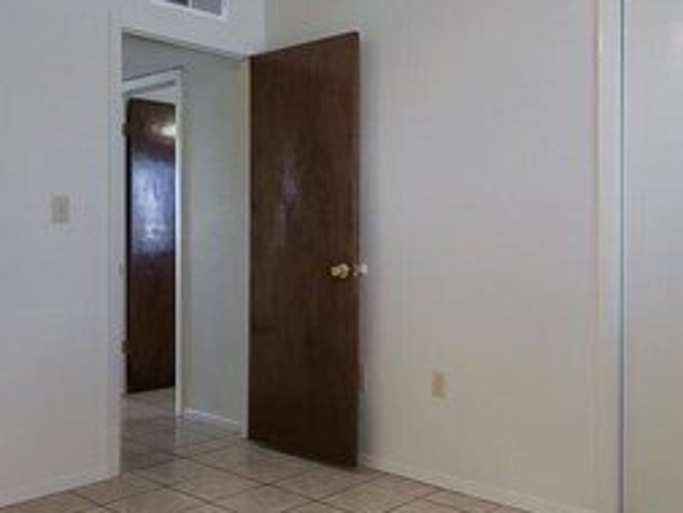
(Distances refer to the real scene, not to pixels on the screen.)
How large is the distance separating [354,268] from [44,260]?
1381 mm

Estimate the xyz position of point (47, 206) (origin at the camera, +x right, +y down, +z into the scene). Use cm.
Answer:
(-127, -22, 349)

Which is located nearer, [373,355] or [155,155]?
[373,355]

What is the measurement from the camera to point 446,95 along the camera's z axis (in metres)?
3.48

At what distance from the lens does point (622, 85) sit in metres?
2.97

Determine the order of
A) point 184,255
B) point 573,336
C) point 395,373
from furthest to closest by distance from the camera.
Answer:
point 184,255 > point 395,373 > point 573,336

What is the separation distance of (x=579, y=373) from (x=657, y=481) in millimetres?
484

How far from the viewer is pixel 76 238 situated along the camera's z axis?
11.8 feet

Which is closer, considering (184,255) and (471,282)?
(471,282)

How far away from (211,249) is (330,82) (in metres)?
1.44

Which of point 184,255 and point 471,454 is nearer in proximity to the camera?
point 471,454

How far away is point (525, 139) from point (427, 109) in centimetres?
55

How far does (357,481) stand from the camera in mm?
3682

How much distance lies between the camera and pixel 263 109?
13.8 feet

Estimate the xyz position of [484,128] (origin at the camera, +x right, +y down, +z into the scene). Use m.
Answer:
(0.62, -0.56, 3.34)

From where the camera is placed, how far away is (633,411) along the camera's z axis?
299cm

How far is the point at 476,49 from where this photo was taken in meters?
3.36

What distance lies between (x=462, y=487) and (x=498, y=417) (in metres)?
0.39

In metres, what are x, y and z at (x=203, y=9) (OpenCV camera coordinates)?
(-0.70, -1.29, 4.07)

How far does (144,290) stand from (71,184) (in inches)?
89.2

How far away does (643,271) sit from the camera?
294cm

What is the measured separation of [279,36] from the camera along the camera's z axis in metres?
4.27

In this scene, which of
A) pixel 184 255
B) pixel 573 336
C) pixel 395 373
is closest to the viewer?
pixel 573 336
